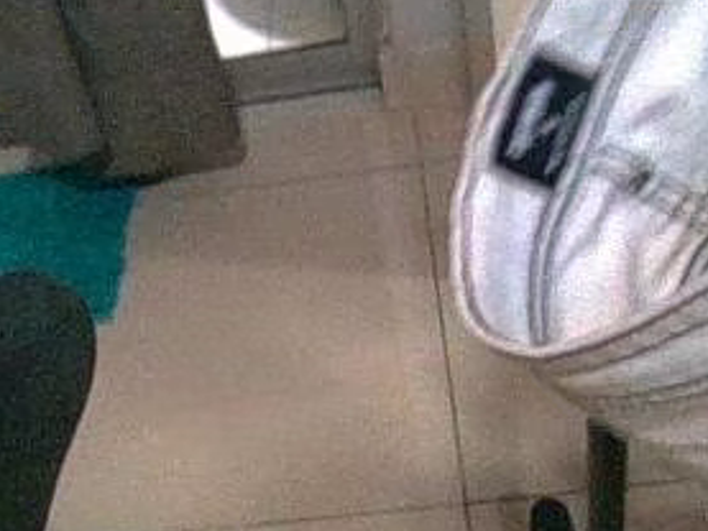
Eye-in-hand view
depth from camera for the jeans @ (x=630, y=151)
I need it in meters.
0.299

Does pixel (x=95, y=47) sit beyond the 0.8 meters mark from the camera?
Yes.

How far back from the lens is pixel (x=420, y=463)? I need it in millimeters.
996

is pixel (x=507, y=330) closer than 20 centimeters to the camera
No.

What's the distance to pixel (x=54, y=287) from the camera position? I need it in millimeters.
95

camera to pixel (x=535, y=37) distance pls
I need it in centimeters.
28.9

